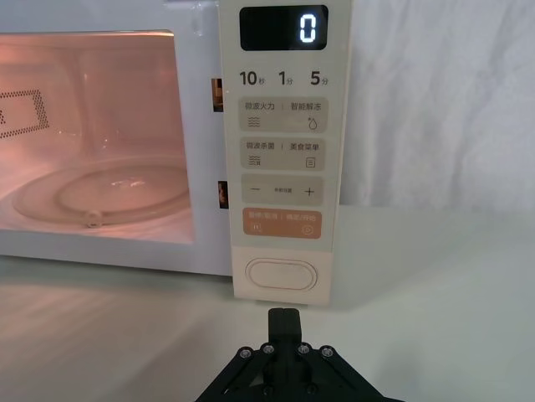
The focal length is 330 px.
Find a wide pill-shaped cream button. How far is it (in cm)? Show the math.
Pixel: (282, 276)
Edge pixels: (245, 271), (317, 277)
Size in pixels = sqrt((317 - 245)^2 + (277 - 271)^2) = 72 px
True size: about 5.8 cm
Depth = focal length * true size / size in pixels = 330 * 5.8 / 72 = 26.6 cm
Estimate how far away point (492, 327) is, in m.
0.270
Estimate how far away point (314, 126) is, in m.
0.215
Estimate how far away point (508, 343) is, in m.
0.255
